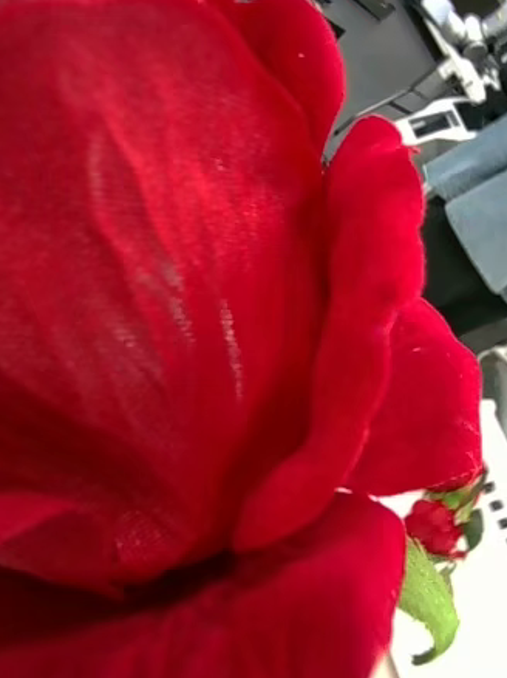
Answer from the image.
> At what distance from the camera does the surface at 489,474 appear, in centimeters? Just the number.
78.7
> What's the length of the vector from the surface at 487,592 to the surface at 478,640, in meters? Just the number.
0.077
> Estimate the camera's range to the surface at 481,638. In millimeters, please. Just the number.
716
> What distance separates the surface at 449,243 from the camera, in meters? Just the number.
1.337
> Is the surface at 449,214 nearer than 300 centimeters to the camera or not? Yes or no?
Yes
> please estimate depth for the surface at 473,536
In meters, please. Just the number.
0.703
